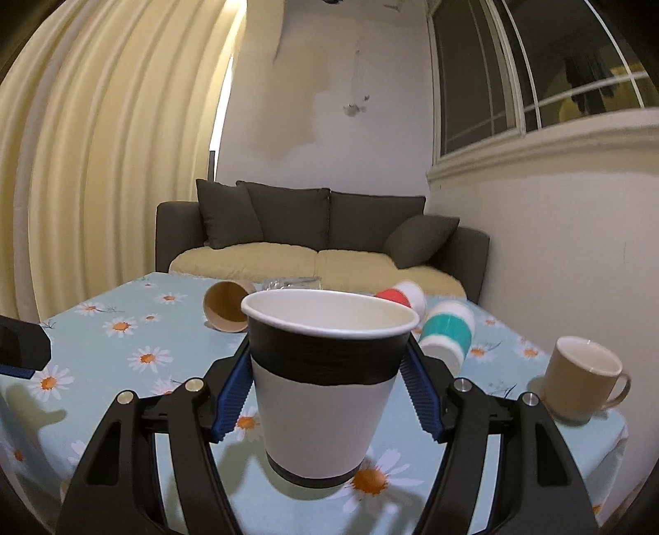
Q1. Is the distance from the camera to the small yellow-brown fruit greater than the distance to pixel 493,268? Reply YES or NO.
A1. Can't see any small yellow-brown fruit.

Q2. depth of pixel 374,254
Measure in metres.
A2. 1.198

